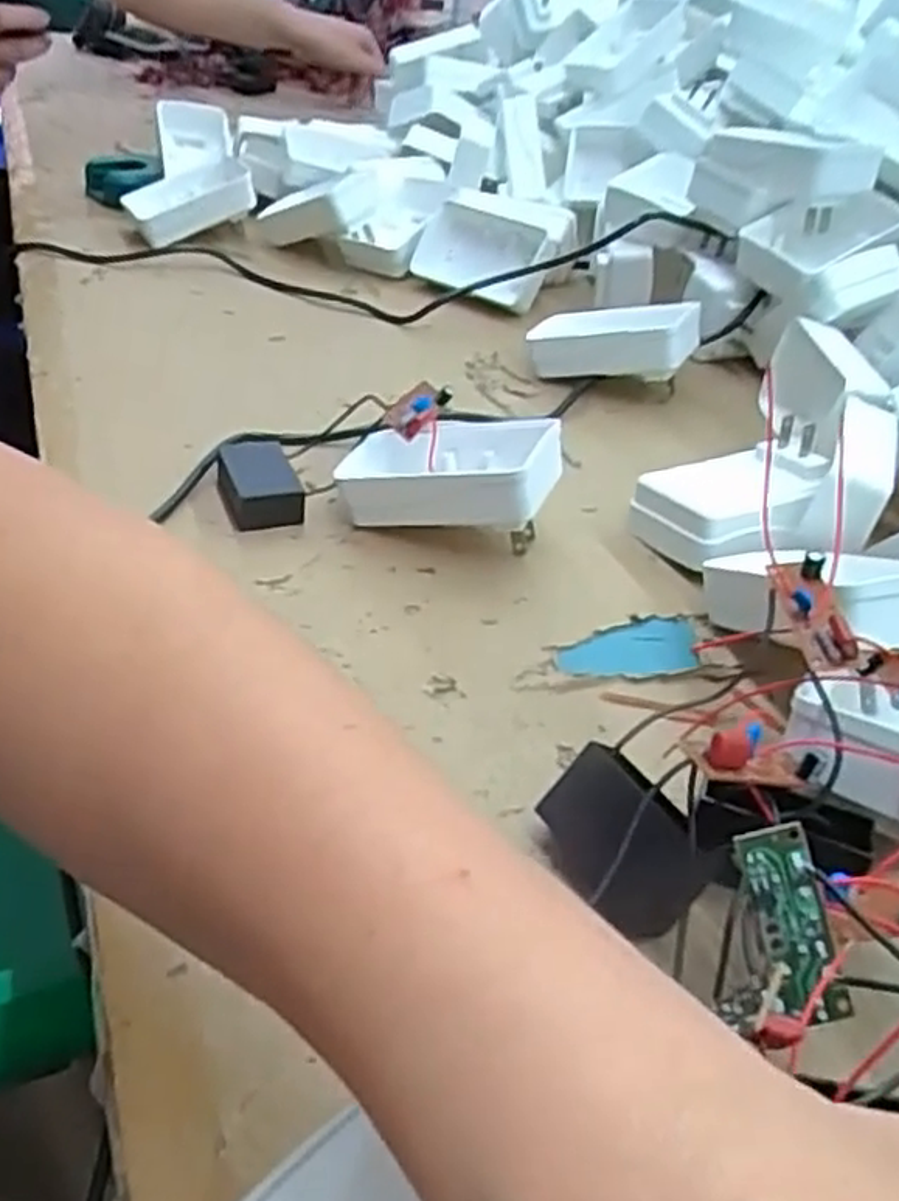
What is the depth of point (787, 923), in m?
0.233
